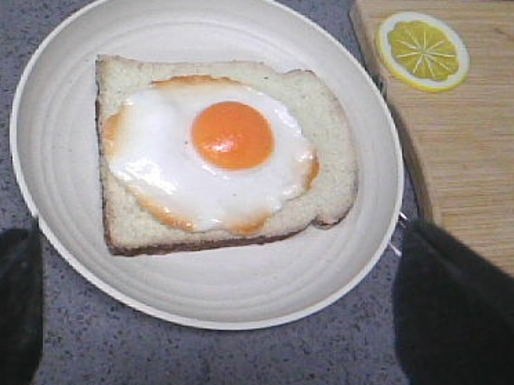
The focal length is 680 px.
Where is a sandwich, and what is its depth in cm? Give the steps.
Location: (217, 155)
Edge pixels: (99, 157), (353, 139)
Apparent span = sqrt((353 - 99)^2 + (157 - 139)^2) = 255 px
Real span ≈ 13.5 cm
Distance = focal length * real span / apparent span = 680 * 13.5 / 255 = 36.0 cm
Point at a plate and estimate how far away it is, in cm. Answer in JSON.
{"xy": [65, 84], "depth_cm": 35.4}
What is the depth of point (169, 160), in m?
0.322
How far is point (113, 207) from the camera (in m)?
0.312
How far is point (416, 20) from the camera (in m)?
0.425
